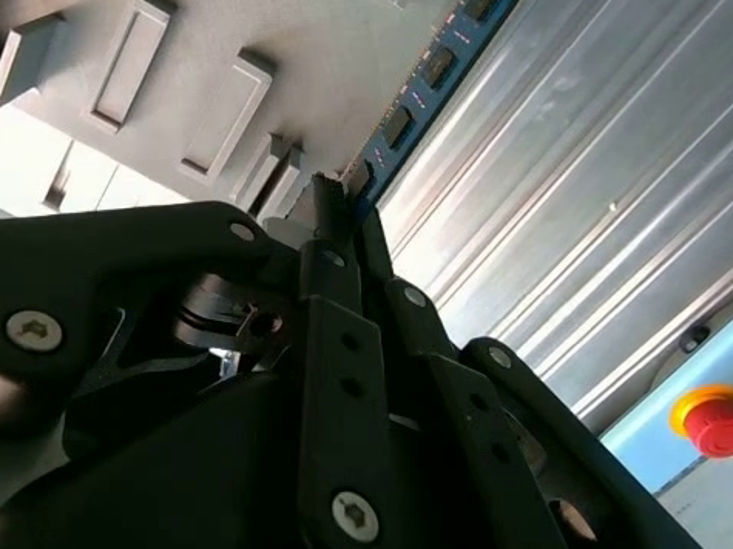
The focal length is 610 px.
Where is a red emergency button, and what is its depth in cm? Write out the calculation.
Location: (707, 415)
Endpoints: (698, 389), (726, 457)
Apparent size = sqrt((726 - 698)**2 + (457 - 389)**2) = 74 px
Physical size ~ 3.5 cm
Depth = focal length * physical size / apparent size = 610 * 3.5 / 74 = 28.9 cm
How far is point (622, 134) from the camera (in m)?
0.28
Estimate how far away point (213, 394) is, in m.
0.08
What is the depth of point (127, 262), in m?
0.09
